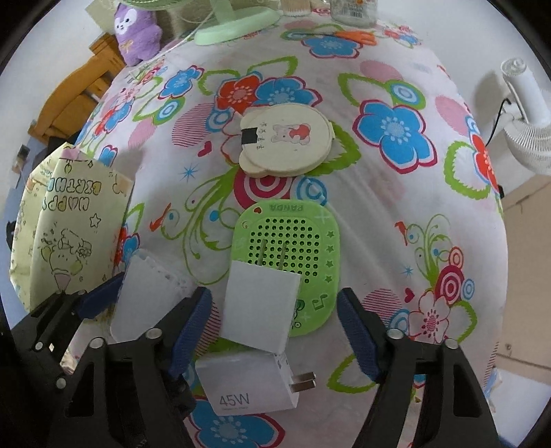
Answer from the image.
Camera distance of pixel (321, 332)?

About 12.6 centimetres

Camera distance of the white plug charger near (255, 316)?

About 10.6 centimetres

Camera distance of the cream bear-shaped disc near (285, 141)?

About 15.3 centimetres

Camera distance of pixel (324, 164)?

About 15.2 centimetres

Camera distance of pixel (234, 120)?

About 18.0 centimetres

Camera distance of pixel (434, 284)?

About 11.6 centimetres

